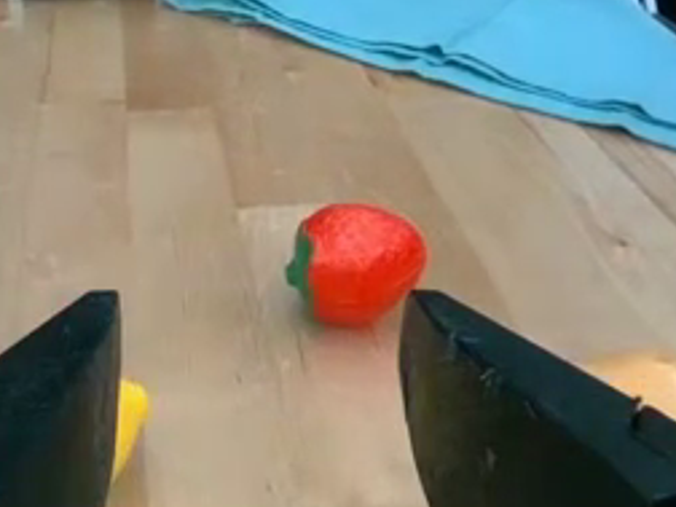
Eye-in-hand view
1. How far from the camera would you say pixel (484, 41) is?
The depth is 530 mm.
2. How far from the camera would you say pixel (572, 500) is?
The depth is 72 mm.
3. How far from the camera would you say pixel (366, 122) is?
The depth is 462 mm.
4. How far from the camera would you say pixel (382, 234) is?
The depth is 312 mm.
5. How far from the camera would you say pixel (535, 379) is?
The depth is 84 mm.
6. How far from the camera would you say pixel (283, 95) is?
The depth is 482 mm.
